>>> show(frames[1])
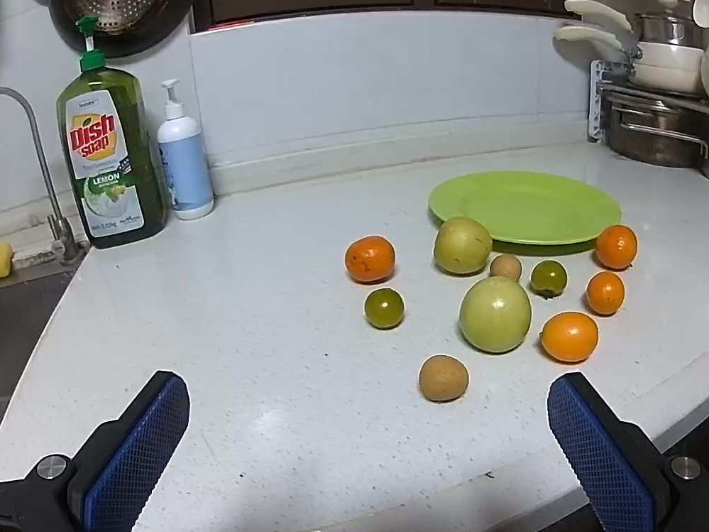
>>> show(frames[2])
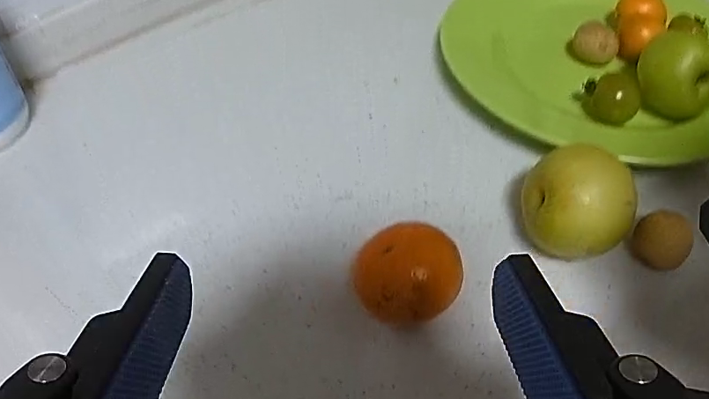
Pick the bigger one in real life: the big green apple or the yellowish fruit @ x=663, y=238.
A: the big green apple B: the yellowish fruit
A
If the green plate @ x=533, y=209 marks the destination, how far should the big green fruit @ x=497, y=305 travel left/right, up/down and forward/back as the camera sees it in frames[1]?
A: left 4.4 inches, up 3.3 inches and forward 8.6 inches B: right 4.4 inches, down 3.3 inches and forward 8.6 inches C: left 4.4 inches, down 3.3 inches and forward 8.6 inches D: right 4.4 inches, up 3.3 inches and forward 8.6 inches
D
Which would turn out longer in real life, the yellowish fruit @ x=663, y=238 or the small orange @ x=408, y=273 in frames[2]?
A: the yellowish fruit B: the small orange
B
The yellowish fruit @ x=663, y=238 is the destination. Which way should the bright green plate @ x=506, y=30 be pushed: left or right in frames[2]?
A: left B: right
B
